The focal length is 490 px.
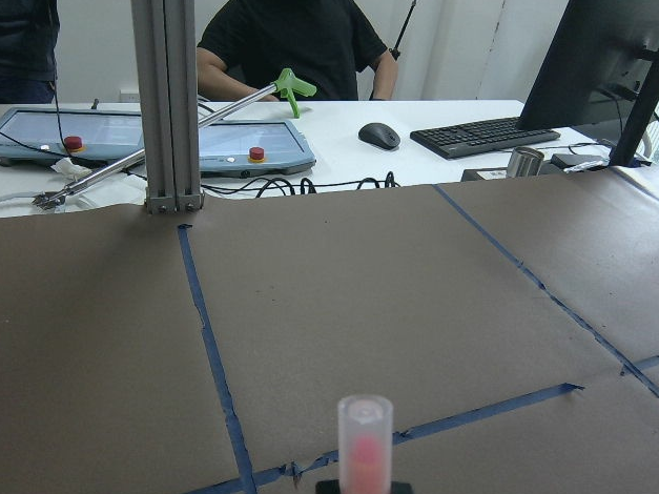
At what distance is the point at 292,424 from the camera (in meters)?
0.394

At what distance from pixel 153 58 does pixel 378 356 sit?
0.382 metres

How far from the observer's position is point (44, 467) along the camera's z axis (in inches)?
13.43

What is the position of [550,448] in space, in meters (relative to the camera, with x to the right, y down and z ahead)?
(0.183, 0.167, 0.403)

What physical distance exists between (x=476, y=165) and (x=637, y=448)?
2.674ft

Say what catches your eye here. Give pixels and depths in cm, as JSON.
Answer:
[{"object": "aluminium post", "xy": [168, 101], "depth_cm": 54.1}]

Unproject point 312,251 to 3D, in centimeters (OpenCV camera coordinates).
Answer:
(-2.1, 0.6, 59.8)

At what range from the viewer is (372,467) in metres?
0.148

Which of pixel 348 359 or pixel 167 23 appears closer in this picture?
pixel 348 359

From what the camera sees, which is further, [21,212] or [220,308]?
[21,212]

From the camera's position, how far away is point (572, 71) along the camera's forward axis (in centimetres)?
91.7

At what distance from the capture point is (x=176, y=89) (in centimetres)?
53.9

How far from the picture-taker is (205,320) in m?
0.480

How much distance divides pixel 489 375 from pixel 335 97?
117.3 cm

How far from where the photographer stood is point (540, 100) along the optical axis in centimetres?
92.0

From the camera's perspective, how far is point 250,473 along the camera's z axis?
0.356 meters

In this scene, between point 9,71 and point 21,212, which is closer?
point 21,212

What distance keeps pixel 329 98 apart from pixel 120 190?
812 mm
